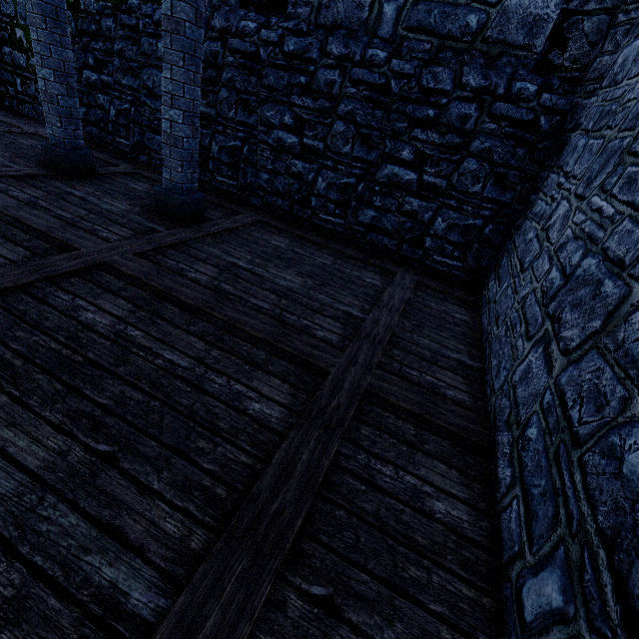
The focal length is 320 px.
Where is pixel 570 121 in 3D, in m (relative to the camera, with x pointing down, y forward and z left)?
(-2.67, 4.30, -3.38)

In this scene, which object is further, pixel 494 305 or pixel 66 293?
pixel 494 305

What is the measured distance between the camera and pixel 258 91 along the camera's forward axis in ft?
18.6

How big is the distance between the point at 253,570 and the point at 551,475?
1562mm

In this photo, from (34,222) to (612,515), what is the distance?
5397 millimetres

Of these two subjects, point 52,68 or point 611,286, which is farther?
point 52,68

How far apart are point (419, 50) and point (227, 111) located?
137 inches

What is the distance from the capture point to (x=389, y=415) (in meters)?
2.51

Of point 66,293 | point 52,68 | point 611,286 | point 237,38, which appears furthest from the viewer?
point 237,38

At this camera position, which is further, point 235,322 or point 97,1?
point 97,1

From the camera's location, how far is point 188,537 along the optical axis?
1.52 metres

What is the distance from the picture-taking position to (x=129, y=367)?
2287 mm

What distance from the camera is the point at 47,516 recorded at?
1457mm

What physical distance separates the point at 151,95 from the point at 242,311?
21.0 ft

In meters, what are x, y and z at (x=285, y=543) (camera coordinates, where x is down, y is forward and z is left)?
(1.10, 1.57, 0.17)

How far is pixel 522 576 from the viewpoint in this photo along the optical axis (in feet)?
5.10

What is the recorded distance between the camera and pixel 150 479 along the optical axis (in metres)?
1.70

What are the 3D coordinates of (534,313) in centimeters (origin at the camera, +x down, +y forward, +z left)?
(-6, 282, -190)

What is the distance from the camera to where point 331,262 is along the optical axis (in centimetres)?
502

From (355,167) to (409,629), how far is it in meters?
5.76

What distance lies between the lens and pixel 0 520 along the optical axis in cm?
141

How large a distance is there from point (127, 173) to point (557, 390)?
7.65 meters

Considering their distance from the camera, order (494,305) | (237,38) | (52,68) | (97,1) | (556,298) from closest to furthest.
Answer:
(556,298)
(494,305)
(52,68)
(237,38)
(97,1)
